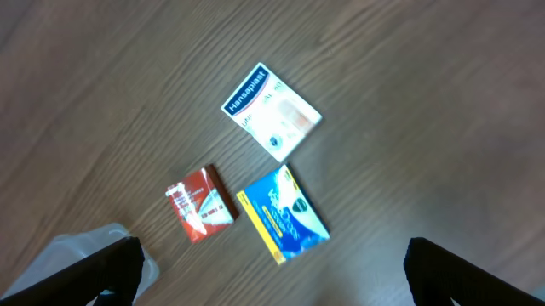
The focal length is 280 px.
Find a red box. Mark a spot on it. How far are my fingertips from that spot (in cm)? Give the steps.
Where the fingertips would meet: at (269, 253), depth ≈ 9.5 cm
Red box: at (199, 199), depth ≈ 38.4 cm
Forward = object depth - fingertip depth = 38.4 - 9.5 = 28.9 cm
Right of the fingertips ≈ -9.8 cm
Down from the fingertips ≈ 3.1 cm
Total distance = √(forward² + right² + down²) = √(28.9² + (-9.8)² + 3.1²) = 30.7 cm
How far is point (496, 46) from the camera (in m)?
0.339
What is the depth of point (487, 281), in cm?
6.2
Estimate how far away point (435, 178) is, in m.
0.360
